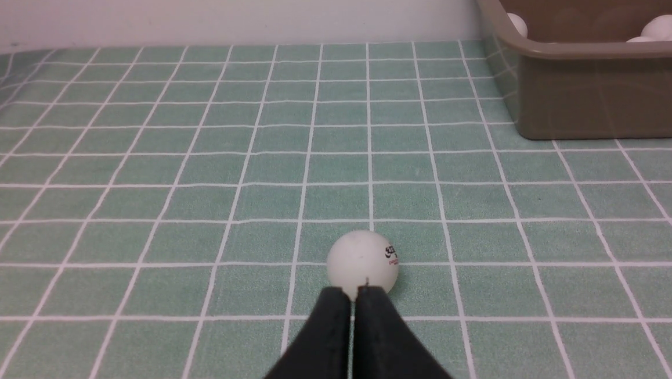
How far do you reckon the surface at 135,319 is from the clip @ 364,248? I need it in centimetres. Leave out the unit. no clip in this image
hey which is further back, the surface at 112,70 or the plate not in this picture
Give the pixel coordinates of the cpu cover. no cpu cover visible
